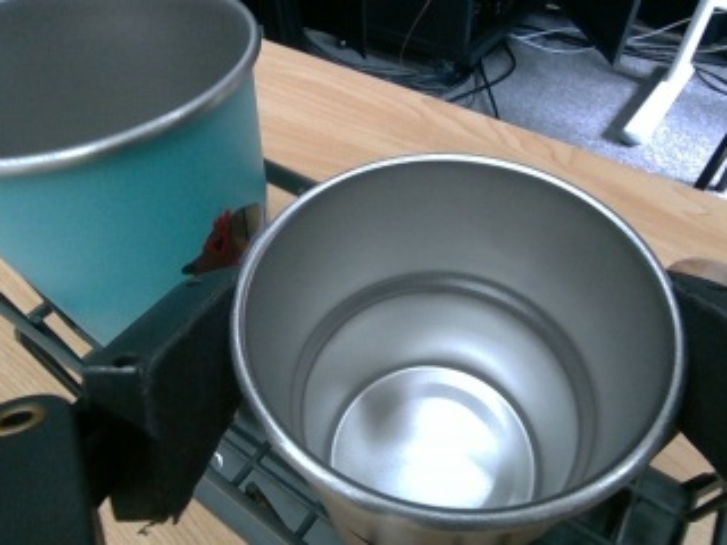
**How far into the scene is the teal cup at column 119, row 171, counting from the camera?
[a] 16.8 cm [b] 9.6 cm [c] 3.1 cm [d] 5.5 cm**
[b] 9.6 cm

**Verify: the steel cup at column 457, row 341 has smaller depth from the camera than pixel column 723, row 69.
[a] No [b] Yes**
[b] Yes

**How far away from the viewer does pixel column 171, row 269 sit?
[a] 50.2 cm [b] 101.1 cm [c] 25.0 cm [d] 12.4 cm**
[d] 12.4 cm

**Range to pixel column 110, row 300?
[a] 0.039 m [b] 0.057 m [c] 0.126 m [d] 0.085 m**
[c] 0.126 m

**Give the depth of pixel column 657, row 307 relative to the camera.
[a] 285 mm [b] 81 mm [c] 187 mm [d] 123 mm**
[b] 81 mm

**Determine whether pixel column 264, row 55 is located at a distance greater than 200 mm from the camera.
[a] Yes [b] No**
[a] Yes

